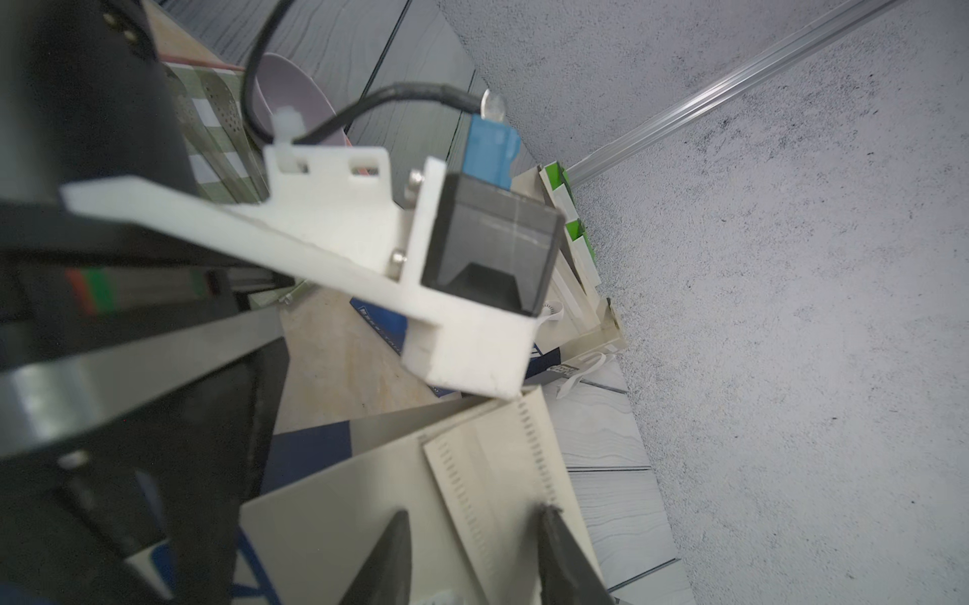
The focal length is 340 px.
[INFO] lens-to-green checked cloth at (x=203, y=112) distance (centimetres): 31.7
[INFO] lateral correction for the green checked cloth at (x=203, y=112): left
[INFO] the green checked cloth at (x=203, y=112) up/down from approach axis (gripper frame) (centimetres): up: 11.0
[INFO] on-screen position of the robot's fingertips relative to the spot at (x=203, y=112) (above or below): below
